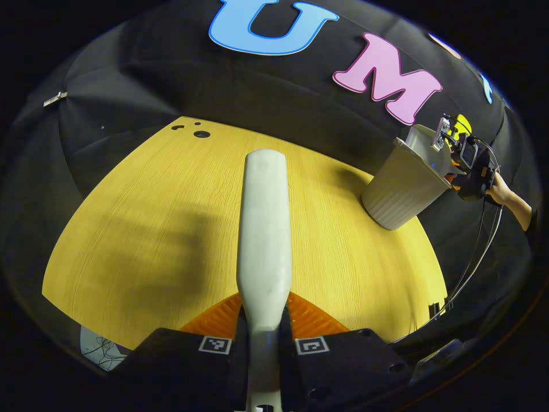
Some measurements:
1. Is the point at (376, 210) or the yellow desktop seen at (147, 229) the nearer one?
That's the yellow desktop seen at (147, 229).
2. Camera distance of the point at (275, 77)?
Somewhere near 0.437 m.
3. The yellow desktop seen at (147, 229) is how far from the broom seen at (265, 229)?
Straight line: 0.244 m.
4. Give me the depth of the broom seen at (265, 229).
Roughly 0.112 m from the viewpoint.
